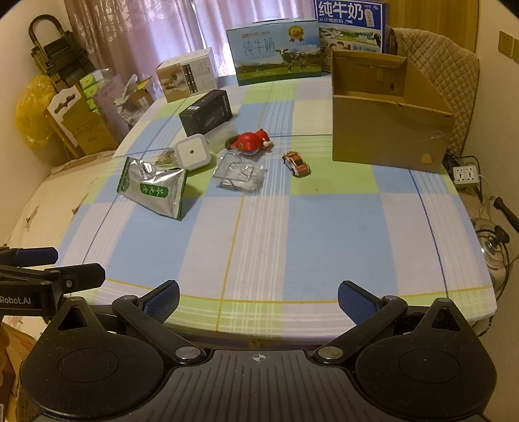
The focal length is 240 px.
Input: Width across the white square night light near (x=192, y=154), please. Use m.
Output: 0.066 m
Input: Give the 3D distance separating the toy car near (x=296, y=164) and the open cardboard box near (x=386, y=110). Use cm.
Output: 17.6 cm
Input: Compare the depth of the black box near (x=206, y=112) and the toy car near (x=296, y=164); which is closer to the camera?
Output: the toy car
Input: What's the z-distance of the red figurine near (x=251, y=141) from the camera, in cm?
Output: 43.5 cm
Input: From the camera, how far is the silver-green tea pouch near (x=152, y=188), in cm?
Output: 38.7 cm
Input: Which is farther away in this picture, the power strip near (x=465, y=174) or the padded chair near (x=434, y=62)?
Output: the power strip
